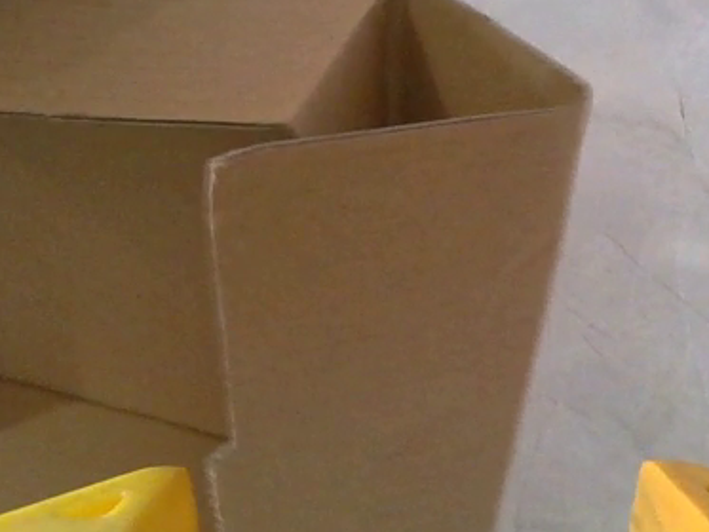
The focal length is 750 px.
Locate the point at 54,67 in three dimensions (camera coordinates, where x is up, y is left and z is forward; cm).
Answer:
(3.1, 4.6, 11.7)

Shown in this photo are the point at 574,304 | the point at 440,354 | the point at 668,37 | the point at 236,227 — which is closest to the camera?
the point at 236,227

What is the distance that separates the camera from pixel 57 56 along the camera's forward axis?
119mm

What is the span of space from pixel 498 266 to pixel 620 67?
0.813 feet

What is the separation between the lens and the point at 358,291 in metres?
0.105

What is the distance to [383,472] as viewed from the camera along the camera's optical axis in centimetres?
13.4

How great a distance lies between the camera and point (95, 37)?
12.0cm

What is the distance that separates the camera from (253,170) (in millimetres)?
88

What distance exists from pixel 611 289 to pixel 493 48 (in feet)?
0.547

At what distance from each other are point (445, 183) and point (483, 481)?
0.071m

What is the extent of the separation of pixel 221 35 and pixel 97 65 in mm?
19

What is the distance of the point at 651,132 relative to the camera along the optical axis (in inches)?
11.65

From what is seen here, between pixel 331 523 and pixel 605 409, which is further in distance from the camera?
pixel 605 409

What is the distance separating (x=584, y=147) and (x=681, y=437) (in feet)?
0.403

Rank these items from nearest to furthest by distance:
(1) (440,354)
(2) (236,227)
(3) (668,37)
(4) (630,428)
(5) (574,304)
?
(2) (236,227) < (1) (440,354) < (4) (630,428) < (5) (574,304) < (3) (668,37)

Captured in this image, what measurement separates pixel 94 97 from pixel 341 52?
0.038 m

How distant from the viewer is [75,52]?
118 millimetres

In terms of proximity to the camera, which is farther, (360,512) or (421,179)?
(360,512)

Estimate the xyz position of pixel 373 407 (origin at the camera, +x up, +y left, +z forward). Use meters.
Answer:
(-0.023, -0.003, 0.122)

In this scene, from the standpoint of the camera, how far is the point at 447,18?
125 millimetres

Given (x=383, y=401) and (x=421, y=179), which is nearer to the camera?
(x=421, y=179)

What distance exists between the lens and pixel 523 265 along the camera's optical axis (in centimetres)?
10.8

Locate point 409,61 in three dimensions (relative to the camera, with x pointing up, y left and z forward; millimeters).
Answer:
(38, -10, 138)
